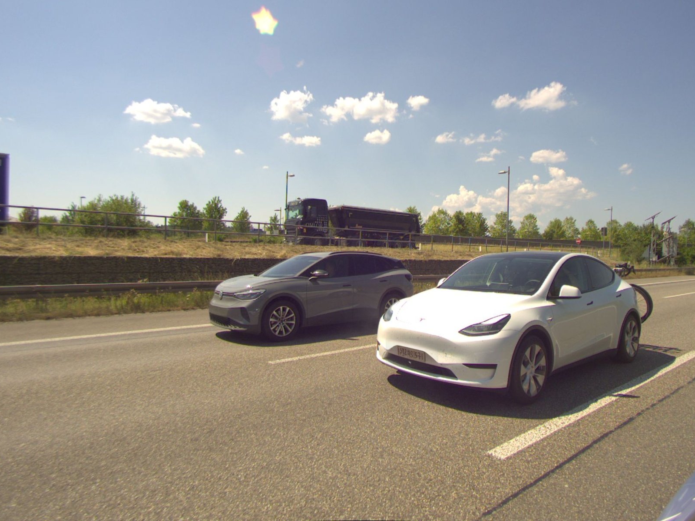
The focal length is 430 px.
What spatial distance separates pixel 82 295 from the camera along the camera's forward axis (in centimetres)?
1121

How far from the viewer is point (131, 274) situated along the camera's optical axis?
573 inches

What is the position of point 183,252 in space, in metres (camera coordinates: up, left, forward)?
(0.28, 5.96, 16.05)

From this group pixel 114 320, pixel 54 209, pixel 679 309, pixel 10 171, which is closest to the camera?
pixel 114 320

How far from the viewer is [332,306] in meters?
8.42

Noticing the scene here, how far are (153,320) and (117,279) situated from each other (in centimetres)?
498

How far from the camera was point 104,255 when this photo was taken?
1423cm

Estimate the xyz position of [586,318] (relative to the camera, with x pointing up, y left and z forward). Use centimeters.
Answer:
(-70, -297, 524)

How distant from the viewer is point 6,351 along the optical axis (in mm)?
7089

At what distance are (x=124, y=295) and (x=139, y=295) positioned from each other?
0.56 metres

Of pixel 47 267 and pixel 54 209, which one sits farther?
pixel 54 209

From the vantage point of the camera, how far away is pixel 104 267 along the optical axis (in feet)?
46.1

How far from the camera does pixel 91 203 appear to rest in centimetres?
4221

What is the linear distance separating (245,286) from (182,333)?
1621 millimetres

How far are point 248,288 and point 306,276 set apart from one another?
1.09 m

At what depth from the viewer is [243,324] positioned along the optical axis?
317 inches

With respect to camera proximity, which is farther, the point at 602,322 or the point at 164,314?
the point at 164,314

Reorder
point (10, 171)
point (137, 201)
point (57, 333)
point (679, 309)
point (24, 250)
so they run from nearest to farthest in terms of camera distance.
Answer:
point (57, 333)
point (679, 309)
point (24, 250)
point (10, 171)
point (137, 201)

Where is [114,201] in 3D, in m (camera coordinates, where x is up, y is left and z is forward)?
(5.19, 21.25, 40.22)

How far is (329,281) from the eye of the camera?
8.41 m

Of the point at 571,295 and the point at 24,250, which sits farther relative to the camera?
the point at 24,250

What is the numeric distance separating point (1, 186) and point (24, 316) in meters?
13.2

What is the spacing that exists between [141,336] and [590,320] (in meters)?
7.54
